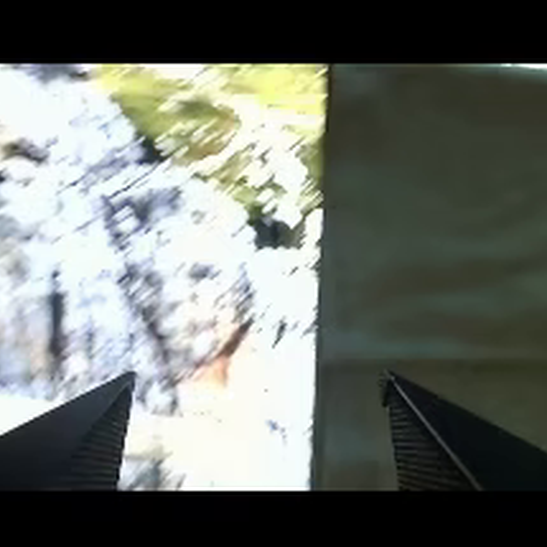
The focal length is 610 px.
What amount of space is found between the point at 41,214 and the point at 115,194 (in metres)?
0.04

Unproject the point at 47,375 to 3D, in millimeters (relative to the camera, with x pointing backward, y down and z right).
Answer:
(-342, 58, -128)

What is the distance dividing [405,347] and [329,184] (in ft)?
0.32

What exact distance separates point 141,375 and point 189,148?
128 mm

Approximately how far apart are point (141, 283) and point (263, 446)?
9.06 inches

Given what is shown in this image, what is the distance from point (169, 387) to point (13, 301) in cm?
9.9

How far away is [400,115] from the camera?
1.047 ft

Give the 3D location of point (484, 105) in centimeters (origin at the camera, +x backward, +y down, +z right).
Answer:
(-31.7, -8.6, 10.8)

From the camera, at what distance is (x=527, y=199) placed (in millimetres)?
322

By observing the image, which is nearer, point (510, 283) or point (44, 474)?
point (44, 474)

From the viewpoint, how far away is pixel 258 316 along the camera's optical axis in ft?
1.09

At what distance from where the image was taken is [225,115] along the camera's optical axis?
0.32 metres

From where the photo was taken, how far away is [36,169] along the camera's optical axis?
1.082 ft

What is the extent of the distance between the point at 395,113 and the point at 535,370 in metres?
0.16

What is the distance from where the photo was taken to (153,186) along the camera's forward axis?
0.33 metres

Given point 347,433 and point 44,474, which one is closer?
point 44,474

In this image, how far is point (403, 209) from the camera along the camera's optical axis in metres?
0.33

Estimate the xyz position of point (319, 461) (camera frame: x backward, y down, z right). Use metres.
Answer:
(-0.338, 0.105, 0.025)

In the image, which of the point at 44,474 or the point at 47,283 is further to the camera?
the point at 47,283

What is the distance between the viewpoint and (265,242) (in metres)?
0.33

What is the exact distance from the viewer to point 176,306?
335 millimetres
